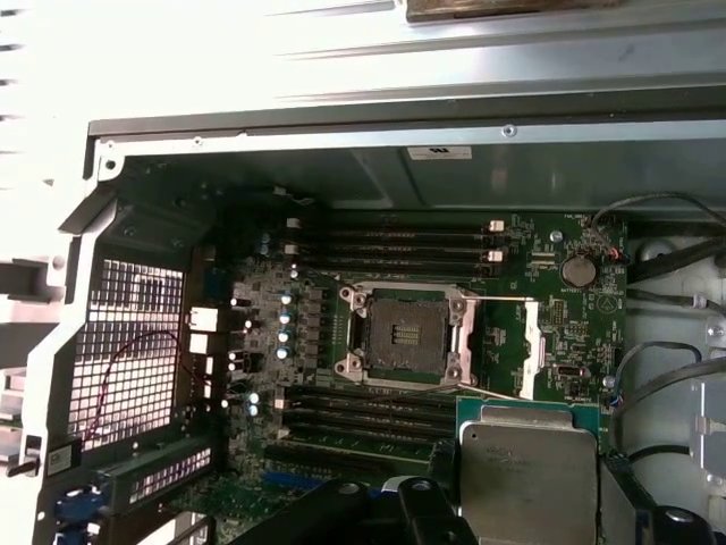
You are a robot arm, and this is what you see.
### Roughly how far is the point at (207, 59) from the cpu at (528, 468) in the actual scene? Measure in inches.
14.1 in.

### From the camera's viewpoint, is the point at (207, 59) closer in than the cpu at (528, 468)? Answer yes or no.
No.

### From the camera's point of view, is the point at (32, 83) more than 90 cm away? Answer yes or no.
No.

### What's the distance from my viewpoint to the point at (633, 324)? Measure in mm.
314 mm.

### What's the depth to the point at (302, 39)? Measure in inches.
13.4 in.

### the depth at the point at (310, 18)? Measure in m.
0.340 m.

